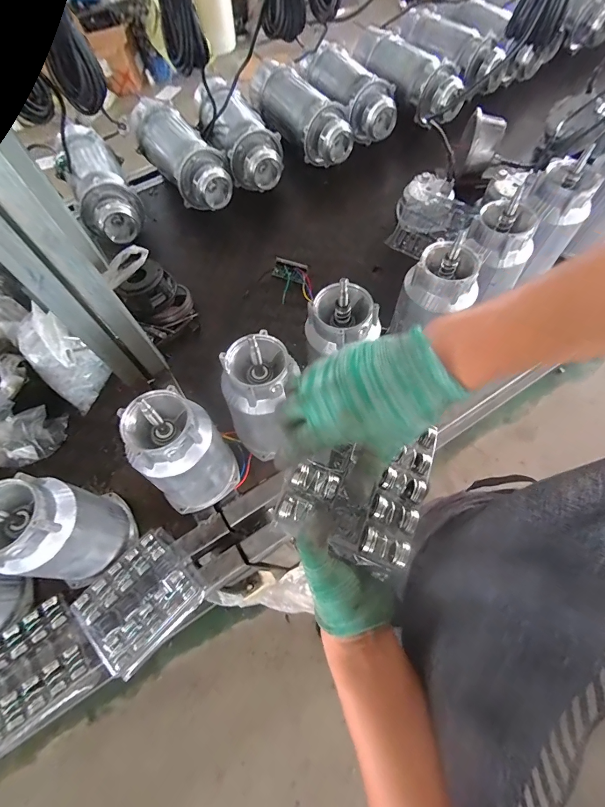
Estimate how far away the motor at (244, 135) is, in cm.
96.0
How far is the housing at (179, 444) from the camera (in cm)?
54.7
